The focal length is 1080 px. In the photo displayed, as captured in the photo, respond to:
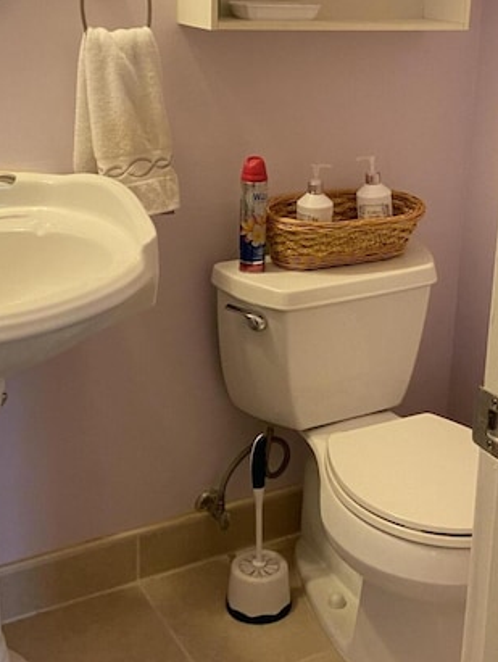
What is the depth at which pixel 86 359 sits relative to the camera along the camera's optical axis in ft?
7.17

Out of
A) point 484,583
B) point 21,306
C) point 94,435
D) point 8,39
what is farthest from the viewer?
point 94,435

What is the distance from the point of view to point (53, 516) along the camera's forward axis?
227 centimetres

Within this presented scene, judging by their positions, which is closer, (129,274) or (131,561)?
(129,274)

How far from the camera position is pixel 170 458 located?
7.74 feet

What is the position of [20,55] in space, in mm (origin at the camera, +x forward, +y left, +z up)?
(1910, 406, 490)

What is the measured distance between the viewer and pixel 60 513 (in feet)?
7.46

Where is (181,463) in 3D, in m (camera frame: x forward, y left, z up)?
(2.38, 0.14, -0.28)

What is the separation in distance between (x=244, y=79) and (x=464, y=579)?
1.04 m

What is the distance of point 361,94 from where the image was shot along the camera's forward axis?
7.48 feet

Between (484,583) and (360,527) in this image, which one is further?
(360,527)

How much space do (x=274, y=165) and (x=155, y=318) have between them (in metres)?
0.40

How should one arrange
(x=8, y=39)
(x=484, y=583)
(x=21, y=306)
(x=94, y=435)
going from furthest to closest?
1. (x=94, y=435)
2. (x=8, y=39)
3. (x=21, y=306)
4. (x=484, y=583)

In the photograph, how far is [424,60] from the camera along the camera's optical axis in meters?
2.33

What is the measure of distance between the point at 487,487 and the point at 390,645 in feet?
3.84

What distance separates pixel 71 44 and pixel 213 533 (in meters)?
1.13

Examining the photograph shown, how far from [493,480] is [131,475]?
1.44 metres

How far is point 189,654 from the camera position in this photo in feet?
7.24

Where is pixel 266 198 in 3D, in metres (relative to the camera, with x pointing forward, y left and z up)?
(2.11, -0.03, 0.26)

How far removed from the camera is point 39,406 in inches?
85.5

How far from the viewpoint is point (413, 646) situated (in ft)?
6.69

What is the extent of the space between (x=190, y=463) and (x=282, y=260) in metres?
0.52

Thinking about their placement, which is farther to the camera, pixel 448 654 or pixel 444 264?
pixel 444 264
